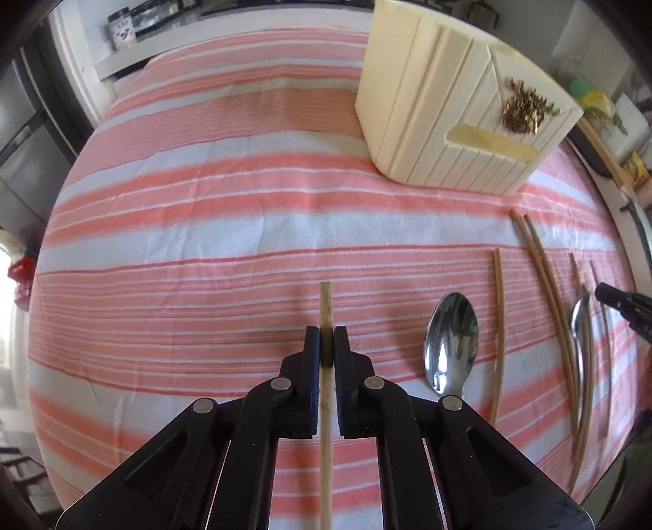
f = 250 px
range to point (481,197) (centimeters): 18.3
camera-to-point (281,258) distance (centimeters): 14.7
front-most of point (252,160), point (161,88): point (252,160)
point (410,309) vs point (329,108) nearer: point (410,309)
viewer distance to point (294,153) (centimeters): 17.6
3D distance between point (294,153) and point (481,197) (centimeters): 16.2
